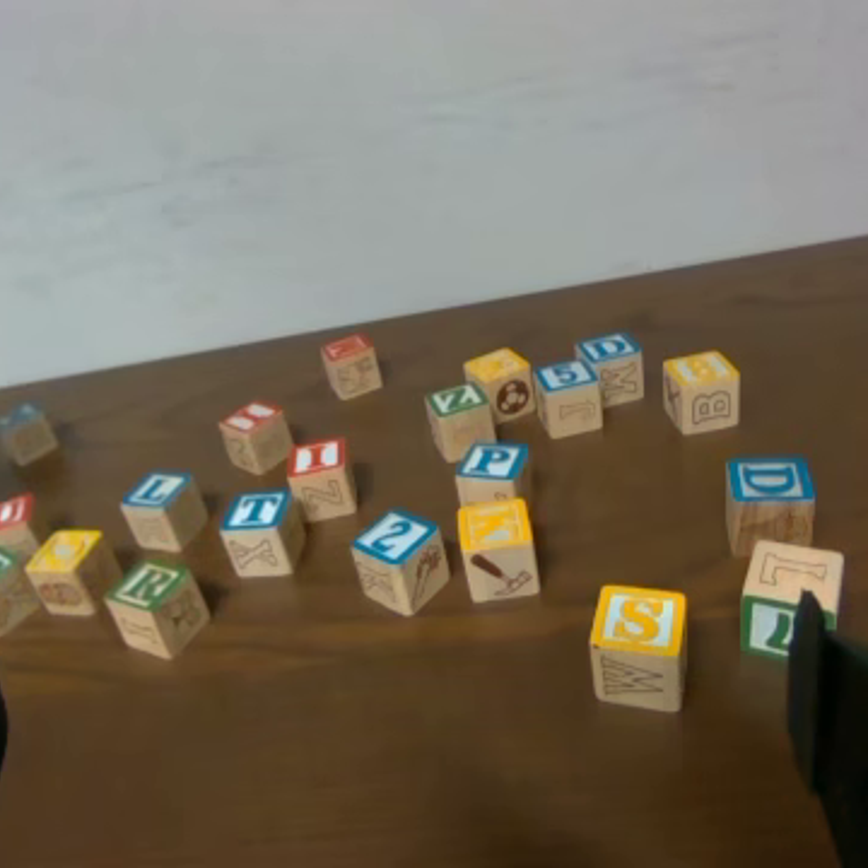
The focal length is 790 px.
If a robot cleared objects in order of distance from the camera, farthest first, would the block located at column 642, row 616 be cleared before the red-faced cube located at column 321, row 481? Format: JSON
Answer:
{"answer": "no"}
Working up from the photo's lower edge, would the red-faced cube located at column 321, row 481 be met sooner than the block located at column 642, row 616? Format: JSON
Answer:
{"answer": "no"}
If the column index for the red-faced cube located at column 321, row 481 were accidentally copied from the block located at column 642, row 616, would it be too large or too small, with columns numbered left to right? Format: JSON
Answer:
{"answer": "too large"}
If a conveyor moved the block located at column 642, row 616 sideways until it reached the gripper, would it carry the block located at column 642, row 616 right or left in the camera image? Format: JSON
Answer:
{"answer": "left"}
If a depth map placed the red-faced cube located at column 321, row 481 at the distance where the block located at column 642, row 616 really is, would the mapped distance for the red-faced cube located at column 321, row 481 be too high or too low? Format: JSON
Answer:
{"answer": "too low"}
